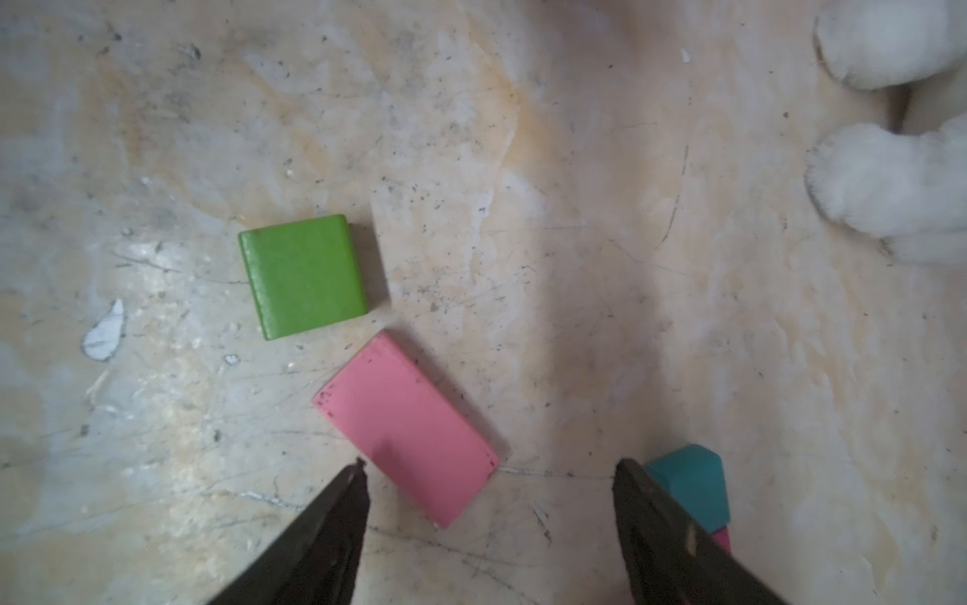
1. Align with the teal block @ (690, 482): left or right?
Right
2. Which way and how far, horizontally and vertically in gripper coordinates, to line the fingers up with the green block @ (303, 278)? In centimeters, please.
Left 5.5cm, up 4.8cm
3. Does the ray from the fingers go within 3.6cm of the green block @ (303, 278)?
Nope
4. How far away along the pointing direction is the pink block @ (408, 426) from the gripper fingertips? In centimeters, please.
Approx. 1.8cm
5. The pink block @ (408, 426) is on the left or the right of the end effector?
Left
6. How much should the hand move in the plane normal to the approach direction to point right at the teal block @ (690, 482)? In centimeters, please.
Right 8.6cm, down 4.1cm
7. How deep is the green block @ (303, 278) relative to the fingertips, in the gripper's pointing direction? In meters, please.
Approx. 0.031m
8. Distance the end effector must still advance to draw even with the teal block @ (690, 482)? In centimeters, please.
Approx. 3.4cm
